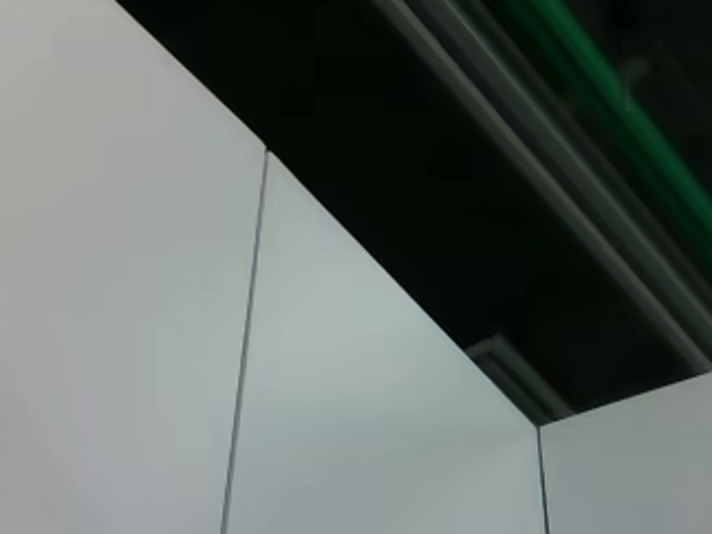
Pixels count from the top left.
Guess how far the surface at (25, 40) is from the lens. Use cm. 79.1cm
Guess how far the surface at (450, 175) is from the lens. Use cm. 297.7cm
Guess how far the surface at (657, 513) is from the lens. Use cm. 114.9cm
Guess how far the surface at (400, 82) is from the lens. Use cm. 282.3cm
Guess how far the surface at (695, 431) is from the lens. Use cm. 119.6cm
